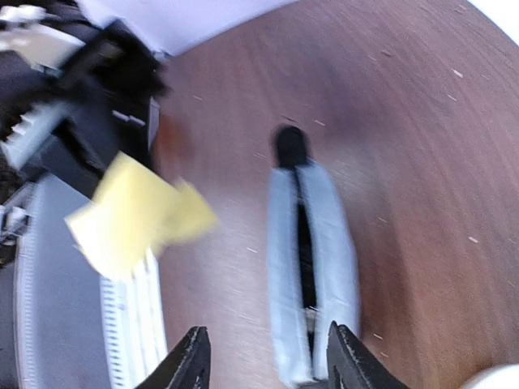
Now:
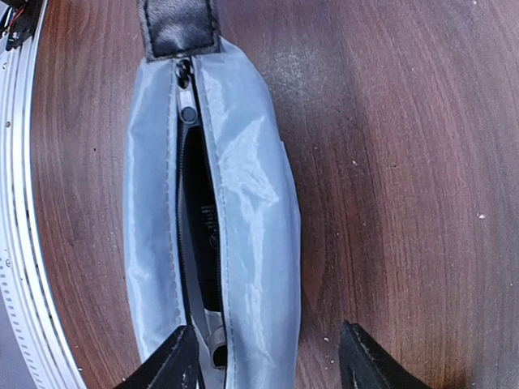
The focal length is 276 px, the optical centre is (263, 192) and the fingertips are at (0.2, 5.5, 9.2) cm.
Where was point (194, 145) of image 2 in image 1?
[300, 215]
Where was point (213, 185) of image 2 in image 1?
[311, 236]
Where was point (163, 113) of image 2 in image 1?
[286, 198]
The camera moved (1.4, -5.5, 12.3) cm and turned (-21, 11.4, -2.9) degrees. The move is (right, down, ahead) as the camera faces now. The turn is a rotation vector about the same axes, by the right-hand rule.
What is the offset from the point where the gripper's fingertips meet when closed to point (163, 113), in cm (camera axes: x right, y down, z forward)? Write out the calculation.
Same point in image 1: (286, 198)
Lens distortion: too large to triangulate
Depth: about 9.8 cm
Right of the camera: about -3.8 cm
Down from the camera: about -3.1 cm
Offset = (right, down, depth) - fingertips = (-3.8, -3.1, 9.8) - (0.2, 5.5, 9.2) = (-4.0, -8.6, 0.6) cm
Between the fingers? no
